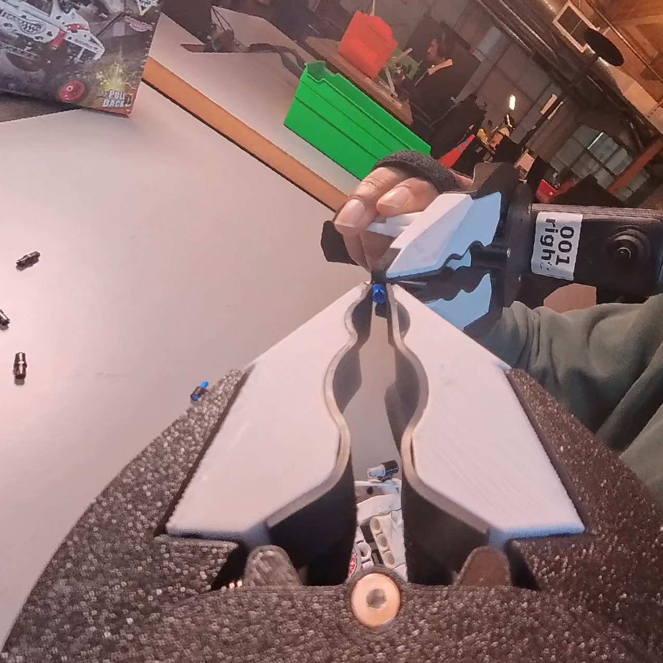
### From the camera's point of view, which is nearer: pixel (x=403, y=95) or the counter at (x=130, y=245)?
The counter at (x=130, y=245)

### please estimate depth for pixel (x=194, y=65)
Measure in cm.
71 centimetres

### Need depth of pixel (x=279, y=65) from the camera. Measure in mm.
1098 millimetres

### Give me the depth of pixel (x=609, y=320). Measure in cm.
41 centimetres

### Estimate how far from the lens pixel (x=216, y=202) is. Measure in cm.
52 centimetres

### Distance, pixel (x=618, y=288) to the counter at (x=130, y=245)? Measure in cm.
37 centimetres

